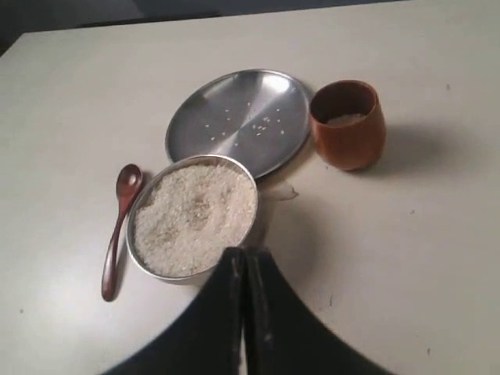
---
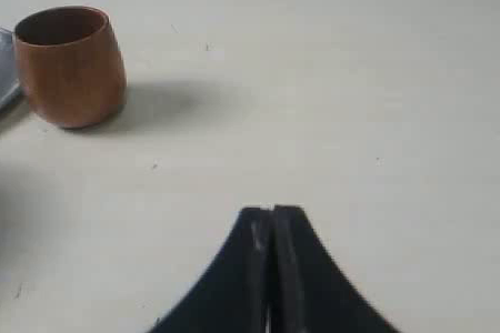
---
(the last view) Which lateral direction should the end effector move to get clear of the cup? Right.
